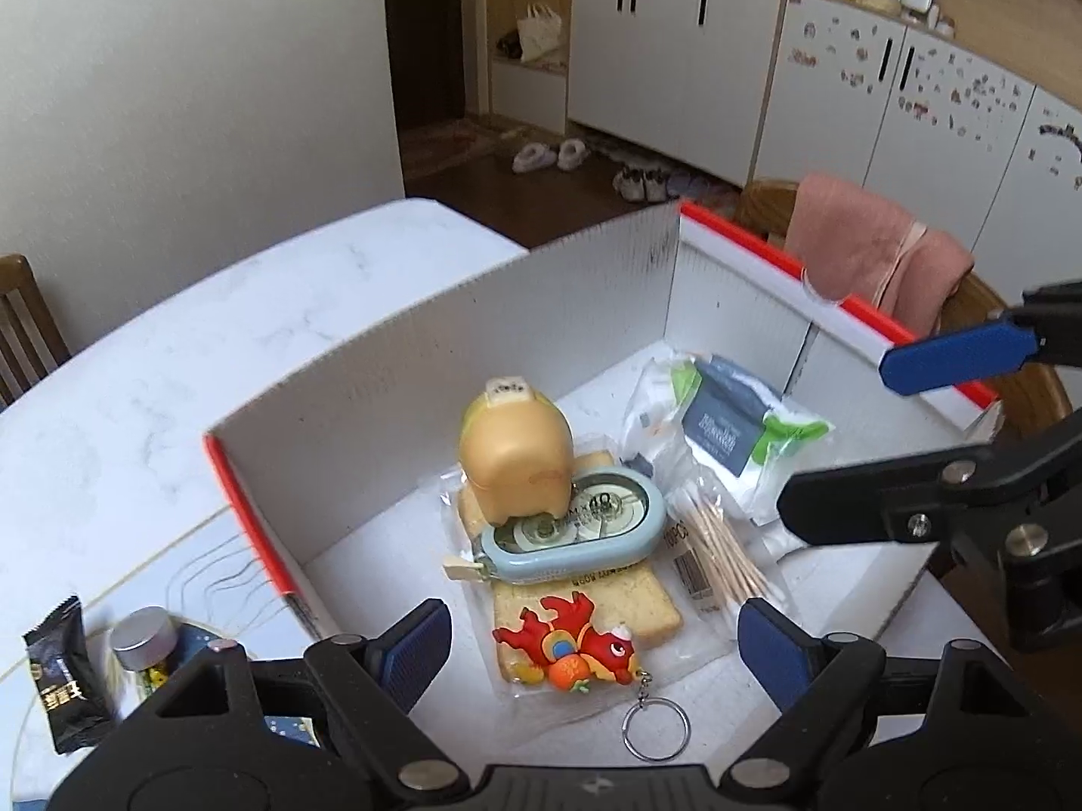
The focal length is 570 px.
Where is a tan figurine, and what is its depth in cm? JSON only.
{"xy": [515, 457], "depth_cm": 22.2}
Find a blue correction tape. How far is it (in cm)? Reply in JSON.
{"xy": [576, 533], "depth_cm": 24.4}
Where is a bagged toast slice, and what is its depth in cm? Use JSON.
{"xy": [602, 612], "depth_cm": 24.0}
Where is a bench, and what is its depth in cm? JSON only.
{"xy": [149, 363], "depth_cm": 36.3}
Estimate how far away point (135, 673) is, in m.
0.207
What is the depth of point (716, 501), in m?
0.244
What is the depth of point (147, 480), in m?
0.296
